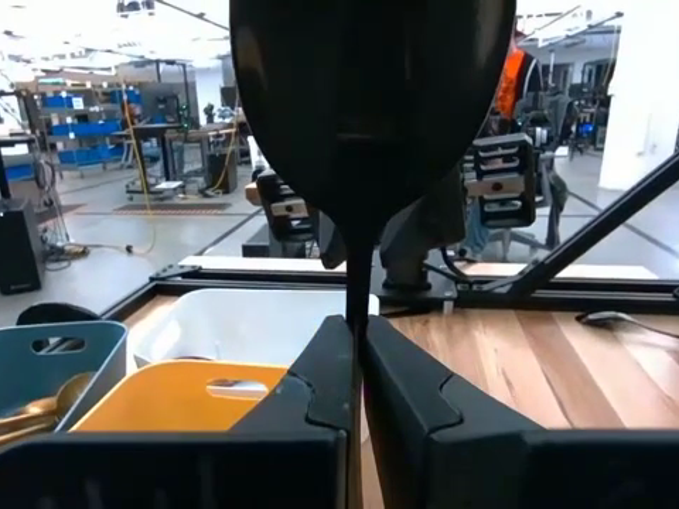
lens-to-spot at pixel [249, 55] distance:
84 mm
the spot at pixel [197, 65] distance to camera:
5085 mm
the spot at pixel [246, 27] depth value:
82 mm
the spot at pixel [320, 320]-the spot at pixel [190, 135] closer to camera:
the spot at pixel [320, 320]
the spot at pixel [122, 291] depth:
2855 mm
the spot at pixel [28, 396] depth value:
385 mm
